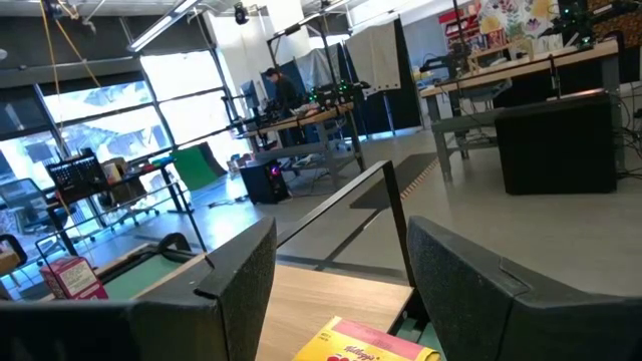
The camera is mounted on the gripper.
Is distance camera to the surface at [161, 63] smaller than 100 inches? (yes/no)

no

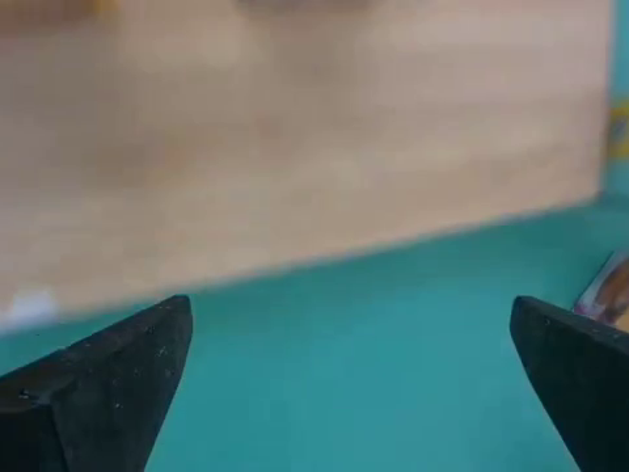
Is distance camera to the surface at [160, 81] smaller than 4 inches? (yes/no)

no

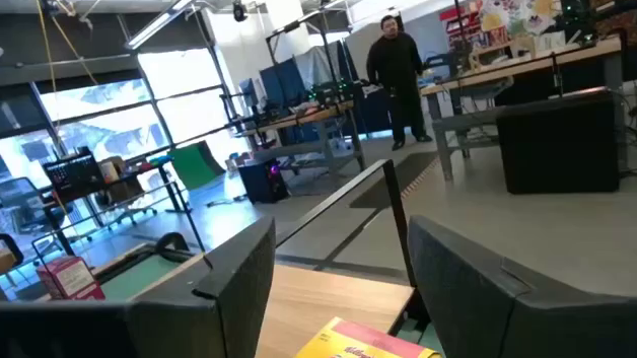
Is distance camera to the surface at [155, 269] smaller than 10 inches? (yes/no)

no

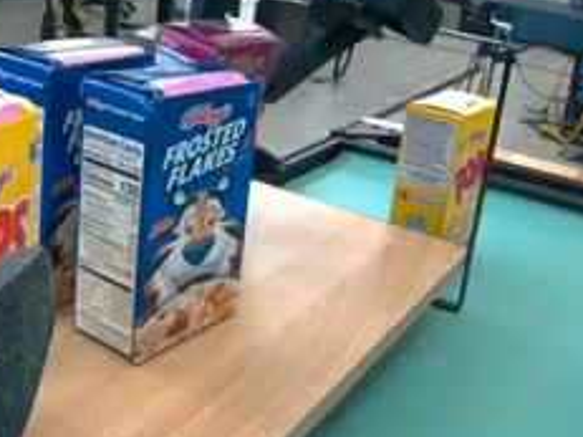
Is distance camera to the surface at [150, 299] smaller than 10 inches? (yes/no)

no

